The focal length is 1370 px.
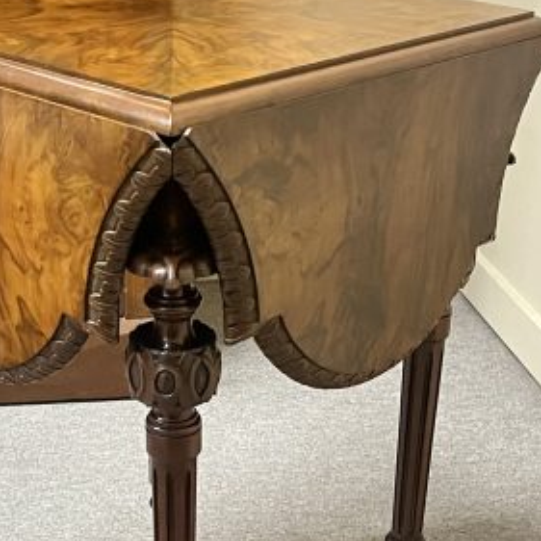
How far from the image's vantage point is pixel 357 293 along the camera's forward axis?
133 centimetres

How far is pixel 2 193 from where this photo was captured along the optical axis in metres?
1.27

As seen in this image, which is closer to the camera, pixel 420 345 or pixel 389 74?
pixel 389 74

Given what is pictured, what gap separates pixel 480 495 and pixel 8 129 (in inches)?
49.7

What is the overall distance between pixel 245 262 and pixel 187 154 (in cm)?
13

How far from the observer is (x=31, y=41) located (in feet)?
4.21

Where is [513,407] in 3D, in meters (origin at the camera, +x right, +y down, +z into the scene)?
(0.45, 0.25, 2.54)

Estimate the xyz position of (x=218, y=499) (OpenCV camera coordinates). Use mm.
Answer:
(-84, 372, 2202)

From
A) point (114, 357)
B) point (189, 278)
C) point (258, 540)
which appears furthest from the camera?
point (114, 357)

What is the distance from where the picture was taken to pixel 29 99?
1.20m

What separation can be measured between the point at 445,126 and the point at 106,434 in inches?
46.6

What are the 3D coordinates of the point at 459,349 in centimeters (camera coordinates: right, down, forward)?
(38, 16, 279)

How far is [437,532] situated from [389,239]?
2.94 feet

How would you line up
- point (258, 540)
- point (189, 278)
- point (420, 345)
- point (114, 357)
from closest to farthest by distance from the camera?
point (189, 278)
point (420, 345)
point (258, 540)
point (114, 357)

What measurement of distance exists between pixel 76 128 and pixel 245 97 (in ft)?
0.48

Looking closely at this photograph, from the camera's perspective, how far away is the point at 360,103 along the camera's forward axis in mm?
1261

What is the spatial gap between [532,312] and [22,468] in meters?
1.06

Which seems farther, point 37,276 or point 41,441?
point 41,441

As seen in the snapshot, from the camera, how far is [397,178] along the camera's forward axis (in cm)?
134

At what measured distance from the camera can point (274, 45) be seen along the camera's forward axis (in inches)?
50.7

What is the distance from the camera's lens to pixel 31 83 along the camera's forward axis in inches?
46.9

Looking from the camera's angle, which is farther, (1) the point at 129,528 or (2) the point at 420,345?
(1) the point at 129,528

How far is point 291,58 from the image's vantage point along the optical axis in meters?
1.24
